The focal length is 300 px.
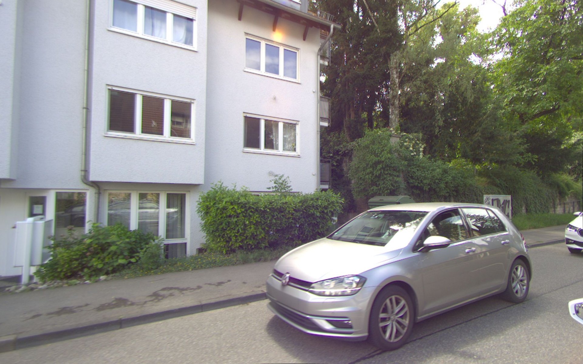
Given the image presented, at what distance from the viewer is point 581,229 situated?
7720mm

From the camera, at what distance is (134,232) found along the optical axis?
7.21 meters

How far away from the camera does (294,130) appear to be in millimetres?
11073

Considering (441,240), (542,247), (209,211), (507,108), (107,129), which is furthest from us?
(507,108)

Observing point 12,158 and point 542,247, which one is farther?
point 542,247

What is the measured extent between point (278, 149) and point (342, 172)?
548 cm

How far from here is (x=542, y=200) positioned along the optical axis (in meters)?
19.4

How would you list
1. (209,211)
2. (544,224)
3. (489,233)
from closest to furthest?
(489,233) → (209,211) → (544,224)

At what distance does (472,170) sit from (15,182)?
19.3 m

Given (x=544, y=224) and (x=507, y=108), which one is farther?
(x=507, y=108)

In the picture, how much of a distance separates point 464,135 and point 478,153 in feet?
3.31

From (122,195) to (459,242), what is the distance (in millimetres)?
8363

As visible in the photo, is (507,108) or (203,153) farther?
(507,108)

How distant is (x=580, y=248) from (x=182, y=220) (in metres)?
11.5

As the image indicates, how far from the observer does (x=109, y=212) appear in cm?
832

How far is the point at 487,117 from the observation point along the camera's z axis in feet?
42.7

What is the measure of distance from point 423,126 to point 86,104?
13.9 metres

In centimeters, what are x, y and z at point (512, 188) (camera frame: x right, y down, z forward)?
(1276, 23, 1744)

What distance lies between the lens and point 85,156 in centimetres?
773

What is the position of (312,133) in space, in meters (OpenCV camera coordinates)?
(0.71, -1.85, 11.34)

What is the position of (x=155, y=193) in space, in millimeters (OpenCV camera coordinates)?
(-4043, 266, 8773)

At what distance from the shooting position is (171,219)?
9.11 m

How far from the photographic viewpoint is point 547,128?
2023cm
